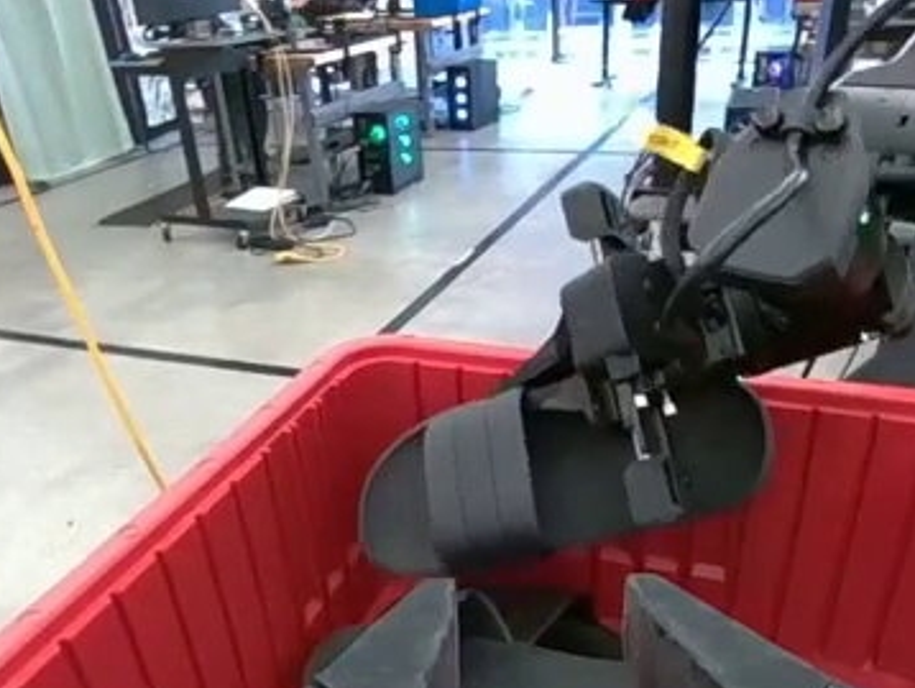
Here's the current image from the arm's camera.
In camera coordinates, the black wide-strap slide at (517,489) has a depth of 17.3 inches.
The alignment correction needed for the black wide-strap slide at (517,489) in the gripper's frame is 0.7 inches to the right and 4.3 inches down.
